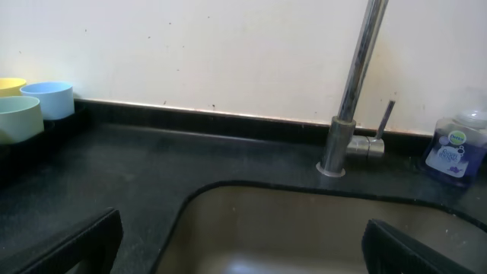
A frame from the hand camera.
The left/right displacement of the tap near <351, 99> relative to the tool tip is 13.9 centimeters to the right.
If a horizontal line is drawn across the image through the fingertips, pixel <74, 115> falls above it.
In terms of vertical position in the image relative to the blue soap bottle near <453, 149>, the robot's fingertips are further down.
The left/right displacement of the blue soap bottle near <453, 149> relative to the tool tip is 31.1 centimeters to the right.
